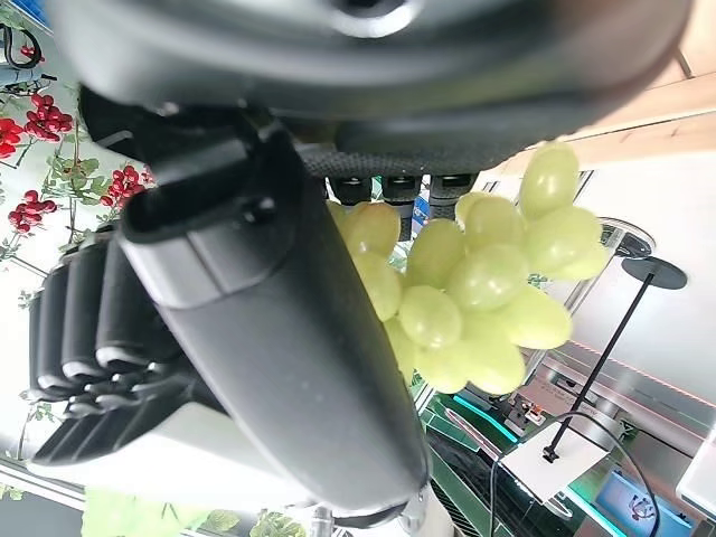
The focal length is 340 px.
Q: Let me know the depth of the spot at <459, 154>.
A: 7.3 cm
Q: Let me know the depth of the spot at <256, 321>.
A: 5.9 cm
Q: Let me know the depth of the spot at <371, 138>.
A: 6.2 cm
Q: Let me know the depth of the spot at <152, 368>.
A: 11.0 cm
Q: Let me know the depth of the spot at <160, 332>.
A: 11.1 cm
Q: Let me know the depth of the spot at <138, 175>.
A: 103.5 cm
Q: Estimate the camera's range to the spot at <200, 471>.
A: 12.8 cm
